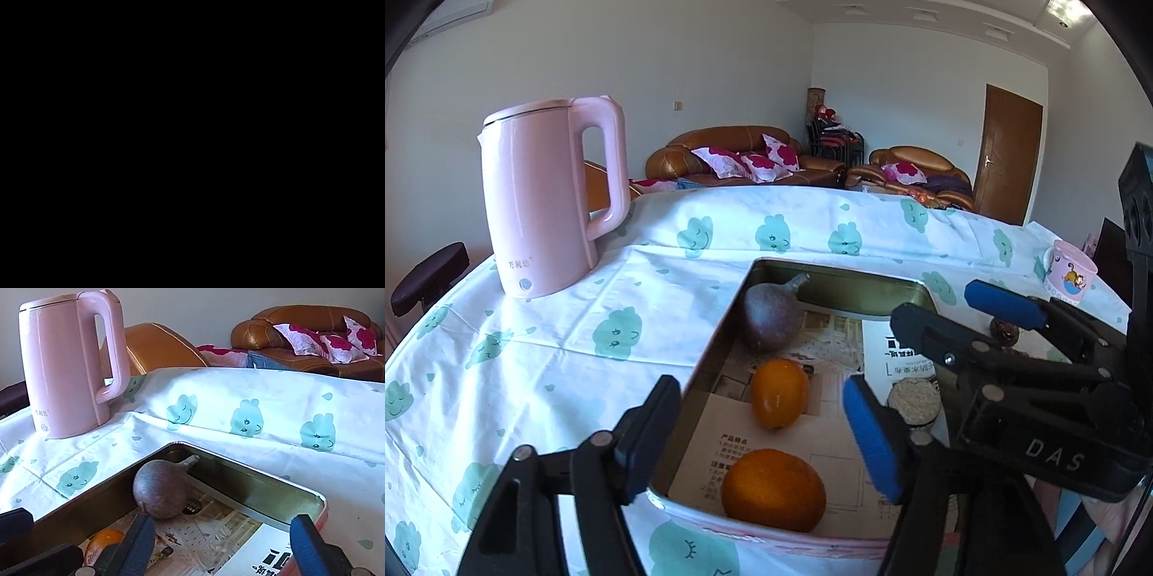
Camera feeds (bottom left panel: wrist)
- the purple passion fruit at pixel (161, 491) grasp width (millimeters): 49
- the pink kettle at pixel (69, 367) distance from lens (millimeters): 344
